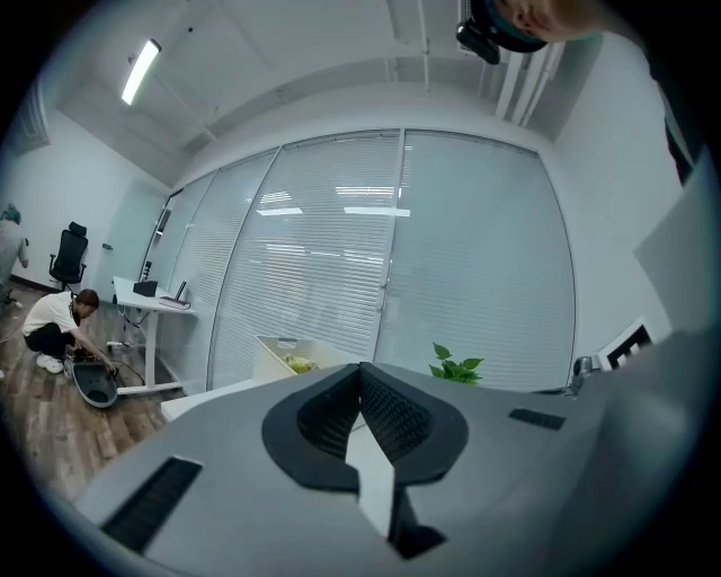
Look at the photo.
Input: Not the pixel distance, the real one: how far is the basket located at (272, 360) from the spot at (328, 162)? No need to be exact.
Output: 128 centimetres
Input: Not the pixel distance, the real one: how far is the spot at (223, 165) from the spot at (211, 238)? No need to be exact.
Output: 116 centimetres
Input: Not the pixel distance, the real one: how far is the spot at (408, 293) from the spot at (356, 185)? No need to be exact.
Output: 72 centimetres
Input: Not the pixel distance, the real one: how far is the spot at (394, 212) from the spot at (474, 301)? No need to be exact.
Output: 60 centimetres
Input: Which is the more faraway one, the basket located at (272, 360) or the spot at (408, 293)?
Output: The spot at (408, 293)
